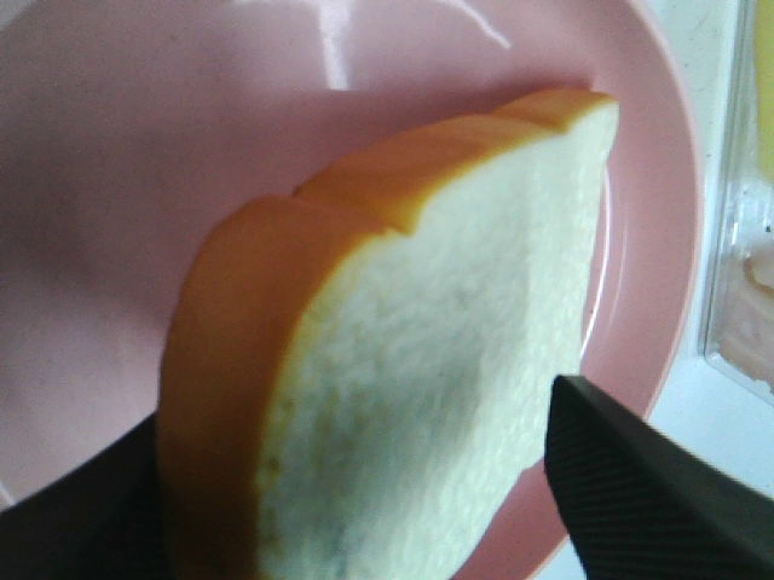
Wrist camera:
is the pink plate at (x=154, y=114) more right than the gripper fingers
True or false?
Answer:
False.
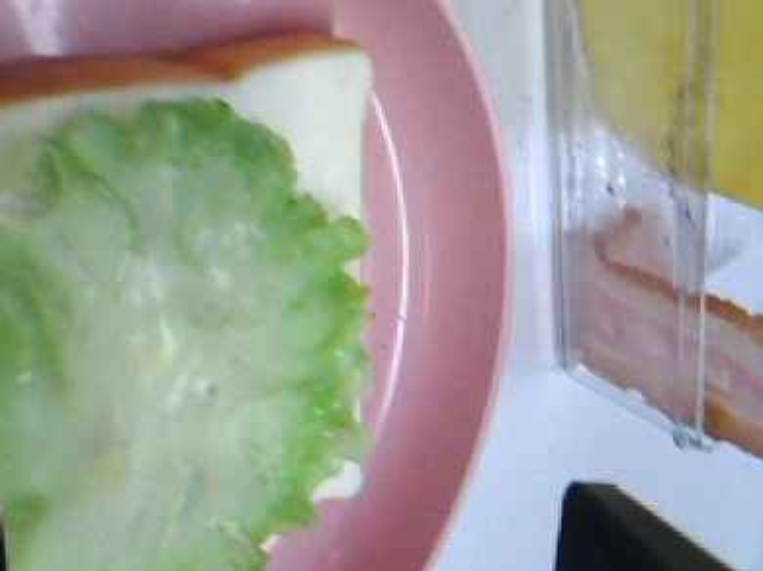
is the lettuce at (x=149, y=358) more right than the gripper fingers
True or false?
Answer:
False.
